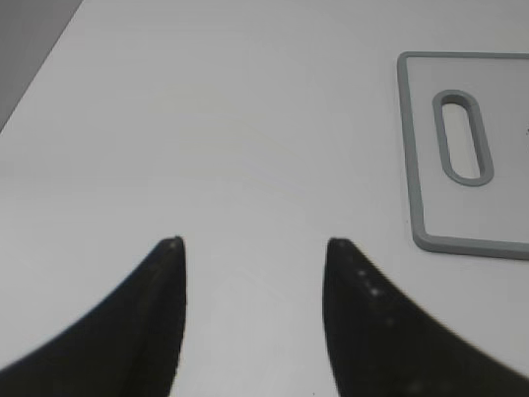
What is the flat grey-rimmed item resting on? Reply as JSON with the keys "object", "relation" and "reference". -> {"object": "flat grey-rimmed item", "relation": "on", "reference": "pale surface"}
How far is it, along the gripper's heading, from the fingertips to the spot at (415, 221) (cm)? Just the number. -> 22.7
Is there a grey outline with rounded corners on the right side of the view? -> Yes, there is.
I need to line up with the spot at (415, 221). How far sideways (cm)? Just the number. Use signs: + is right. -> 12.7
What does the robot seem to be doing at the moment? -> It seems to be holding its open gripper over a mostly bare pale surface, with no clear task under way yet.
